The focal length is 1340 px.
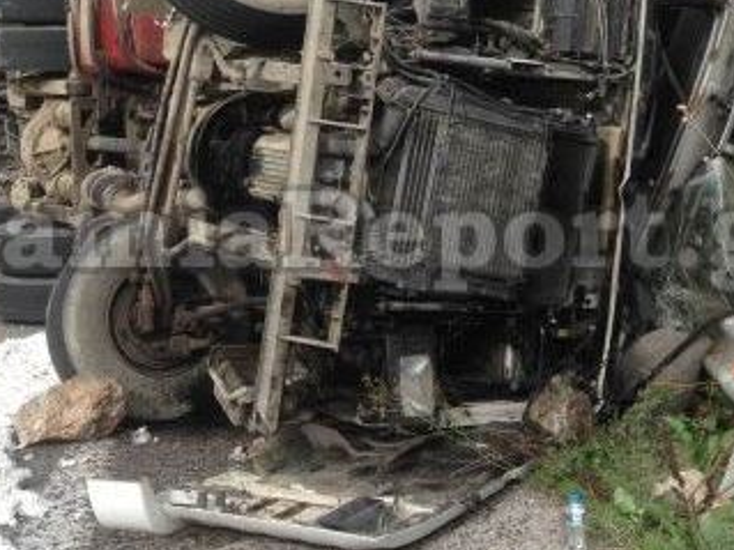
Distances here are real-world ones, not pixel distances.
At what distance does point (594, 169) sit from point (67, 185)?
5192 millimetres

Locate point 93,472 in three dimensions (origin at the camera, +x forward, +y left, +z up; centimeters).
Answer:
(501, 102, -73)

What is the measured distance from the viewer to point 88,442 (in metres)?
5.39

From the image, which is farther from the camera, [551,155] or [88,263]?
[88,263]

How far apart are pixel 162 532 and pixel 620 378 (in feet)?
6.00

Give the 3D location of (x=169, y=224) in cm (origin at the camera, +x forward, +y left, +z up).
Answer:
(561, 83, 21)

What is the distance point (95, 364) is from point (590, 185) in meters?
2.19

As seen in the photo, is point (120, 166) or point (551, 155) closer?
point (551, 155)

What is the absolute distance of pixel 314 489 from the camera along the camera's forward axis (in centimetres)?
456

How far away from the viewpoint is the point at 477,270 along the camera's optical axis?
15.0ft

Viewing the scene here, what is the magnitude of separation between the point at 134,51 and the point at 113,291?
2.75m

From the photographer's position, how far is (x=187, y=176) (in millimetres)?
5599

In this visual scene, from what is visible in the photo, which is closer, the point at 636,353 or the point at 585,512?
the point at 585,512

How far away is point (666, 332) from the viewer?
16.5 feet

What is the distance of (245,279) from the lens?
5.64 metres

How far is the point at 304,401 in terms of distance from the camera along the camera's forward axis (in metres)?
4.88

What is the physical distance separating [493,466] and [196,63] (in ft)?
6.87

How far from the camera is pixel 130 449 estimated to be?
17.5 feet

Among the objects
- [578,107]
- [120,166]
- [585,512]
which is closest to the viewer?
[585,512]

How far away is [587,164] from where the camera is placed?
4.81 m

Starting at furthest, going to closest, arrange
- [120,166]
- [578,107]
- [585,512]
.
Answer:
[120,166], [578,107], [585,512]

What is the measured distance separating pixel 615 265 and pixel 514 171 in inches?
23.3

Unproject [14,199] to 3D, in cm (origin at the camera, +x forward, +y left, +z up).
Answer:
(976, 256, 55)
